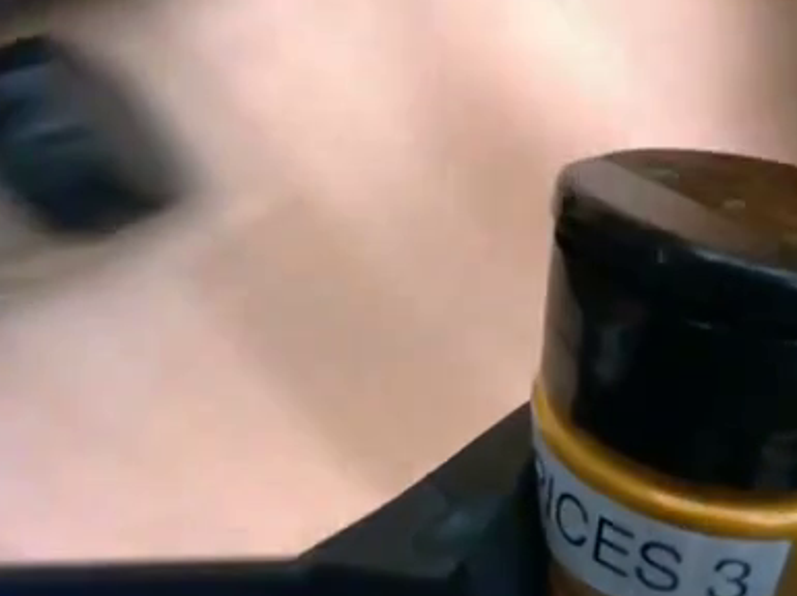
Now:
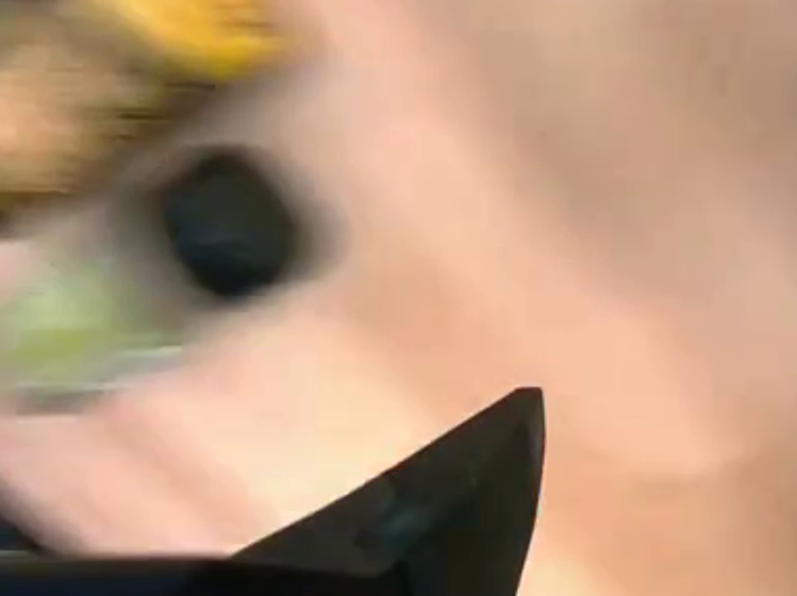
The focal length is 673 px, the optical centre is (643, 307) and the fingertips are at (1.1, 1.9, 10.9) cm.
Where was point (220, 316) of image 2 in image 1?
[69, 251]
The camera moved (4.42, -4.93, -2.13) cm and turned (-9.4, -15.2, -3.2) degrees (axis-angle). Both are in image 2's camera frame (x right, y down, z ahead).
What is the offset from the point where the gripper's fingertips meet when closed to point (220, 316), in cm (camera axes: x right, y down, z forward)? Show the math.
Same point in image 1: (69, 251)
Lens distortion: small
Corrected for the turn = (69, 251) rotated by (9.4, 15.2, 3.2) degrees = (321, 132)
Disparity in y = 132 - 316 = -184 px
Pixels from centre = 132 - 307 = -175 px
Depth = (focal length * move down - pixels from centre * move ahead) / disparity = (673 * (-4.93) - (-175) * (-2.13)) / (-184) = (-3317.89 - 372.75) / (-184) = -3690.64 / (-184) = 20.1 cm
Right of the camera ≈ -12.8 cm
Down from the camera ≈ 0.3 cm
From the fingertips = (right, down, depth) - fingertips = (-12.8, 0.3, 20.1) - (1.1, 1.9, 10.9) = (-13.9, -1.6, 9.2) cm
Between the fingers? no
